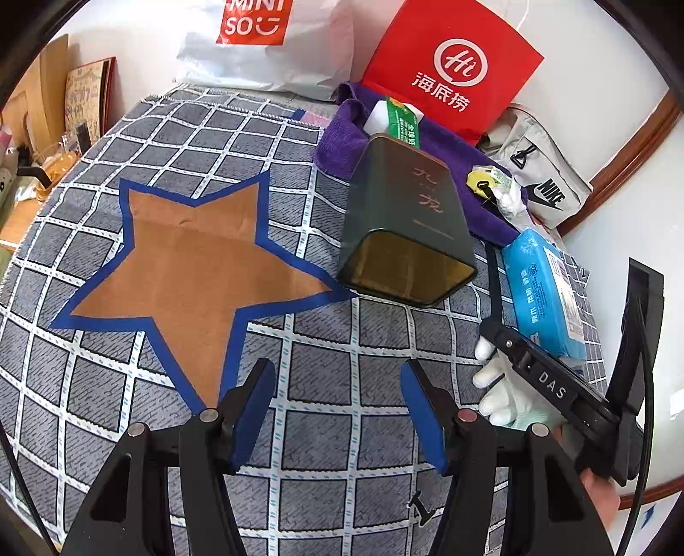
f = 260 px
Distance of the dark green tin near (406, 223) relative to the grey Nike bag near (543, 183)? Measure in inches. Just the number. 18.7
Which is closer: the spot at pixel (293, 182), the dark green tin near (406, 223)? dark green tin near (406, 223)
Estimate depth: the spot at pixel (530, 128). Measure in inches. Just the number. 12.3
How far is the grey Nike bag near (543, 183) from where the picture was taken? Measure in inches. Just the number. 14.5
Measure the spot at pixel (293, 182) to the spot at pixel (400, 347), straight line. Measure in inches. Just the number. 6.0
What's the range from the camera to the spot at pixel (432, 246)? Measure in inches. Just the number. 5.4
